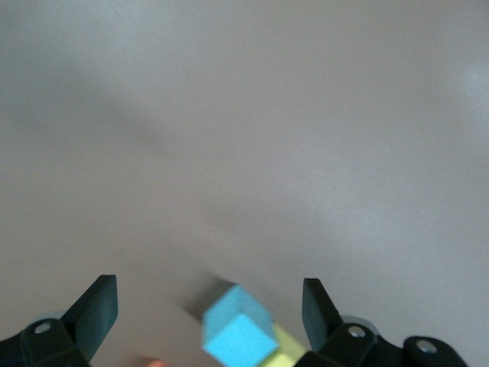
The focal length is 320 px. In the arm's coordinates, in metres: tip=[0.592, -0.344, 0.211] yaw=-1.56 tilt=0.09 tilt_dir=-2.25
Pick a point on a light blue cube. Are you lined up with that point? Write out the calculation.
Light blue cube: at (239, 338)
Where the gripper would land: (208, 200)
Gap right in the image ~ 0.029 m
Gap up in the image ~ -0.144 m
Image right, in the arm's axes = (cos(yaw), sin(yaw)) = (cos(-1.56), sin(-1.56)) = (0.011, -1.000)
Image up, in the arm's axes = (-sin(yaw), cos(yaw)) = (1.000, 0.011)
Move = gap right * image right + gap up * image up = 0.029 * (0.011, -1.000) + (-0.144) * (1.000, 0.011) = (-0.144, -0.031) m
Goal = tip + move = (0.592, -0.344) + (-0.144, -0.031) = (0.448, -0.375) m
Distance to move = sqrt((-0.144)**2 + (-0.031)**2) = 0.147 m
Lined up (within 0.02 m)? 0.147 >= 0.02, so no
